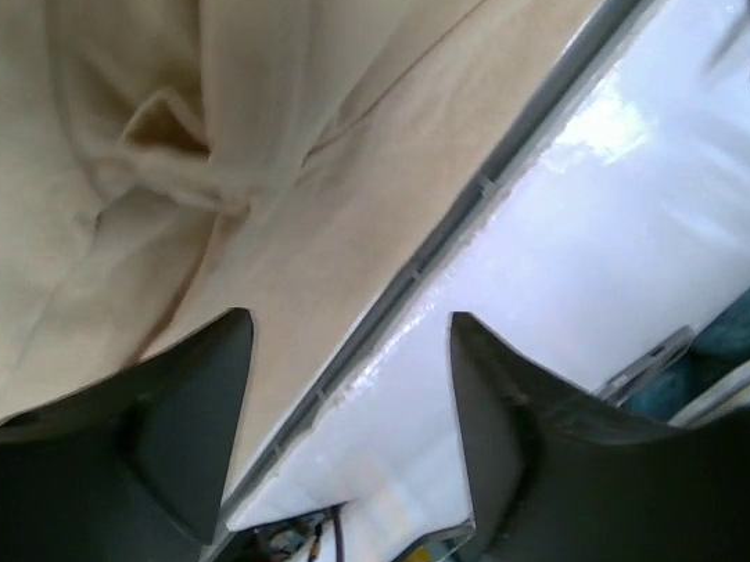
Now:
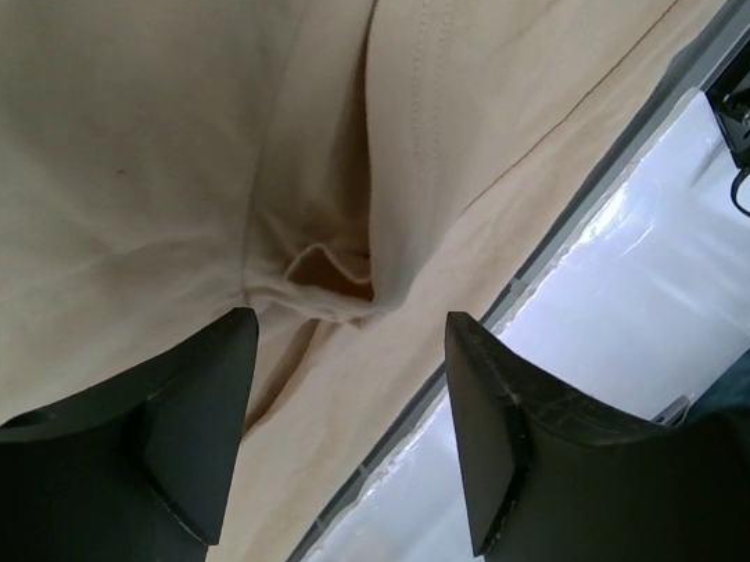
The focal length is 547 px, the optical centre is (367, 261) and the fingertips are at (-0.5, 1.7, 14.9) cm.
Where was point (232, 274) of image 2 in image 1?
[50, 136]
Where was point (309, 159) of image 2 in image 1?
out of view
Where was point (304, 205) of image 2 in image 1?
[145, 36]
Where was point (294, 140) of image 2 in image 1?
out of view
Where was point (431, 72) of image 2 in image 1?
out of view
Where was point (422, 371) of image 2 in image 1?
[371, 283]
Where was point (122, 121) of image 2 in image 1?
out of view
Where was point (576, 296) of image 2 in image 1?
[560, 205]
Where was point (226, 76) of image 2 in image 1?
out of view
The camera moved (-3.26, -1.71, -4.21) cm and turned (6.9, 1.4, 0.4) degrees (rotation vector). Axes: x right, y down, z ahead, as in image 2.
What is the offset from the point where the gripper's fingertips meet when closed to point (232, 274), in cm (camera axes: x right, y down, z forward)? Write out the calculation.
Same point in image 1: (50, 136)
Lens distortion: small
Corrected for the turn = (50, 136) rotated by (-6.9, -1.4, -0.4) degrees = (38, 205)
Shift in x = 38 - 232 = -194 px
Pixels from centre = 38 - 367 = -329 px
Depth = (focal length * move right - pixels from centre * move ahead) / shift = (547 * (-3.26) - (-329) * (-4.21)) / (-194) = (-1783.22 - 1385.09) / (-194) = -3168.31 / (-194) = 16.3 cm
Right of the camera = (x - centre x) * depth / focal length = (232 - 367) * 16.3 / 547 = -4.0 cm
Down from the camera = (y - centre y) * depth / focal length = (274 - 261) * 16.3 / 547 = 0.4 cm
Offset = (right, down, depth) - fingertips = (-4.0, 0.4, 16.3) - (-0.5, 1.7, 14.9) = (-3.5, -1.3, 1.4) cm
If I closed now, would that point be between the fingertips? no
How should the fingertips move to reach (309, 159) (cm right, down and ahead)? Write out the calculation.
Same point in image 1: out of view, so can't triangulate
Depth: about 15.7 cm
Right of the camera = (x - centre x) * depth / focal length = (309 - 367) * 15.7 / 547 = -1.7 cm
Down from the camera = (y - centre y) * depth / focal length = (159 - 261) * 15.7 / 547 = -2.9 cm
Offset = (right, down, depth) - fingertips = (-1.7, -2.9, 15.7) - (-0.5, 1.7, 14.9) = (-1.2, -4.6, 0.8) cm
If I closed now, would that point be between the fingertips? no
